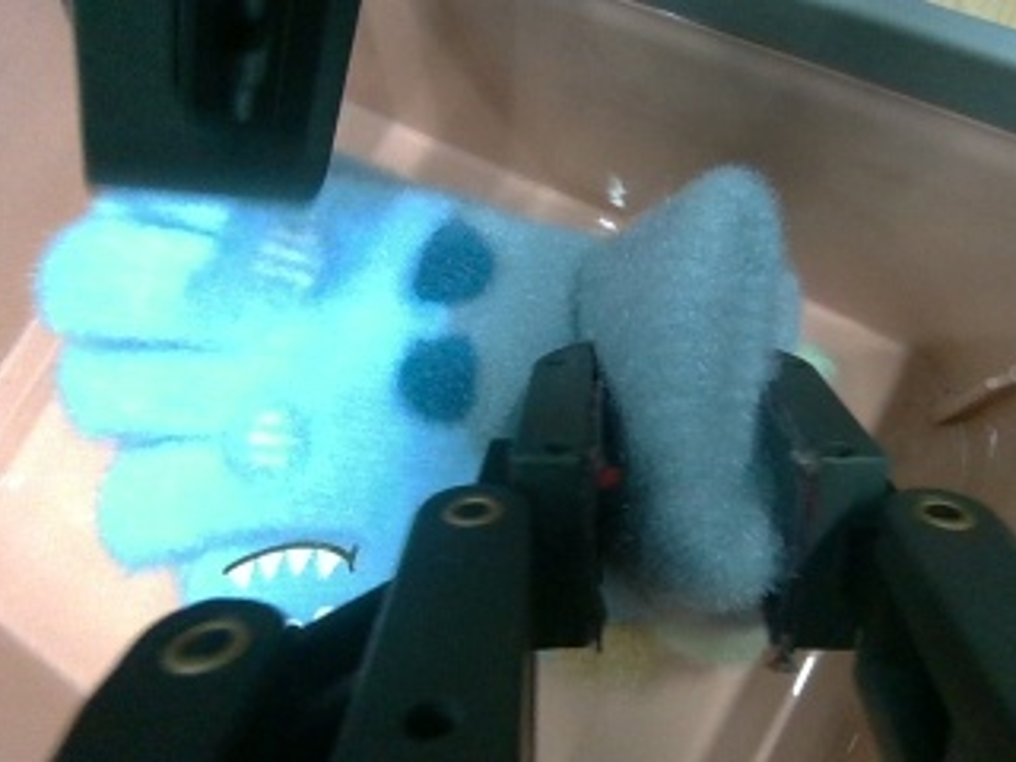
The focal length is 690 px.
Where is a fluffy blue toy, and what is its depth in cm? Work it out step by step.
Pixel: (306, 341)
Edges: (60, 396), (765, 380)
Span in pixels = sqrt((765 - 60)^2 + (396 - 380)^2) = 705 px
Actual span: about 9.9 cm
Depth = focal length * actual span / span in pixels = 690 * 9.9 / 705 = 9.7 cm
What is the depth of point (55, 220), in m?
0.20
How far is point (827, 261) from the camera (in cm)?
14.1
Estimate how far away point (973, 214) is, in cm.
10.3
